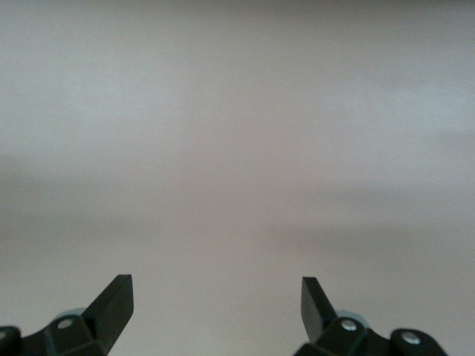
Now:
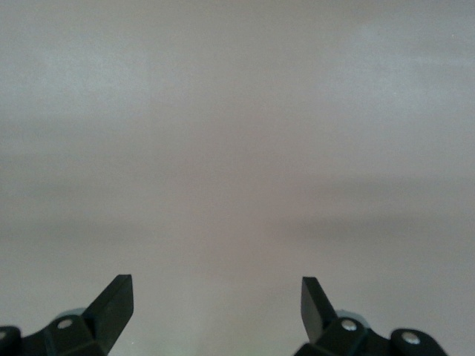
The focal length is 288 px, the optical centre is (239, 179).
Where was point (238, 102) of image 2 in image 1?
[269, 162]
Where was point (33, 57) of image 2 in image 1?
[74, 111]
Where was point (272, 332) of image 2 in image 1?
out of view
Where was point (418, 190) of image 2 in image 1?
[444, 255]
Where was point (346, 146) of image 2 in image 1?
[373, 209]
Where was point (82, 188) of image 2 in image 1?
[109, 237]
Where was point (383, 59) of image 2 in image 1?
[412, 127]
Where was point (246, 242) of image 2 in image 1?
[269, 299]
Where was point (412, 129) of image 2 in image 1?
[439, 195]
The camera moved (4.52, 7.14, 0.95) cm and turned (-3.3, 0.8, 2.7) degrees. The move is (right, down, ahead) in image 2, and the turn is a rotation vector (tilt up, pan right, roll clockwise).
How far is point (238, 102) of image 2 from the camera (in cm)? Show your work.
Match in image 1: (269, 162)
Lens distortion: small
Without the rotation = (269, 162) rotated by (3.3, -0.8, -2.7) degrees = (264, 144)
Disparity in y = 144 - 102 = 42 px
Pixels from centre = 144 - 179 = -35 px
Depth = (focal length * move down - pixels from centre * move ahead) / disparity = (288 * 7.14 - (-35) * 0.95) / 42 = (2056.32 - (-33.25)) / 42 = 2089.57 / 42 = 49.8 cm
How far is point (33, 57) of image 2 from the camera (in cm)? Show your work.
Match in image 1: (74, 111)
Lens distortion: small
Without the rotation = (74, 111) rotated by (3.3, -0.8, -2.7) degrees = (63, 101)
Disparity in y = 101 - 57 = 44 px
Pixels from centre = 101 - 179 = -78 px
Depth = (focal length * move down - pixels from centre * move ahead) / disparity = (288 * 7.14 - (-78) * 0.95) / 44 = (2056.32 - (-74.1)) / 44 = 2130.42 / 44 = 48.4 cm
